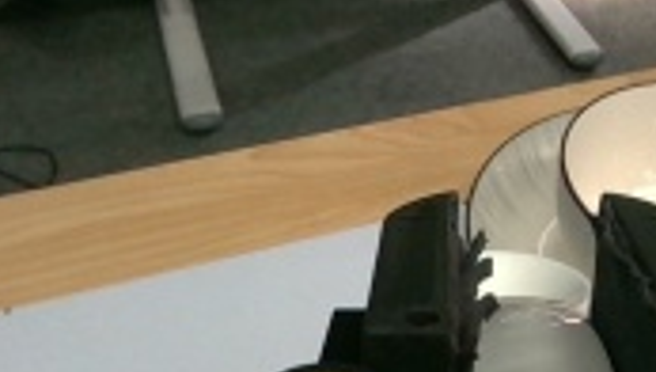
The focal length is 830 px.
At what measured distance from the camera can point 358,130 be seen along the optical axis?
1.515 ft

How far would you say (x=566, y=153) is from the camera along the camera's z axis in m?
0.295

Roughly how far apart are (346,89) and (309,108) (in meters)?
0.091

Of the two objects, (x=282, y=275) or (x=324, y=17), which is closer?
(x=282, y=275)

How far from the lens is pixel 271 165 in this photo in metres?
0.442

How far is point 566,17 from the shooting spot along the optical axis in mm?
1654

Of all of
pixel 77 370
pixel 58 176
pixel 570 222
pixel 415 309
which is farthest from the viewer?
pixel 58 176

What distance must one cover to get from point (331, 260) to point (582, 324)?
0.266 metres

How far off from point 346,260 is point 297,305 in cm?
3.2

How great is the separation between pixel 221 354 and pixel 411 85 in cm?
127.2

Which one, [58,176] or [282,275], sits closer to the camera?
[282,275]

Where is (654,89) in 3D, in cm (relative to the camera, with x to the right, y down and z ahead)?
(13.3, -4.0, 32.4)

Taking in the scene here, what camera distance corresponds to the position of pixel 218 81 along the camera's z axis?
157.9 centimetres

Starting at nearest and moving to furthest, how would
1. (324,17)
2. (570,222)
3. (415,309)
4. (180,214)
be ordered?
(415,309), (570,222), (180,214), (324,17)

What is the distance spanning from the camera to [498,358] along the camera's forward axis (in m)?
0.094

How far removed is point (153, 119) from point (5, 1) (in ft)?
1.799

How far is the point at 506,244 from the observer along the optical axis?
1.078 ft

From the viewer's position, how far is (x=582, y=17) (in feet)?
5.620

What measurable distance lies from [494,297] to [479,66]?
5.053 ft

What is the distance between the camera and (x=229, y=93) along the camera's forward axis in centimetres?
155.1

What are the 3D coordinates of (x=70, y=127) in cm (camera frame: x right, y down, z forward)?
(-43.3, -9.8, 150.1)

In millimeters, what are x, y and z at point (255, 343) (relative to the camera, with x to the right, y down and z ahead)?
(-27, 62, 328)

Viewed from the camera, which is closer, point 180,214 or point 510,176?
point 510,176
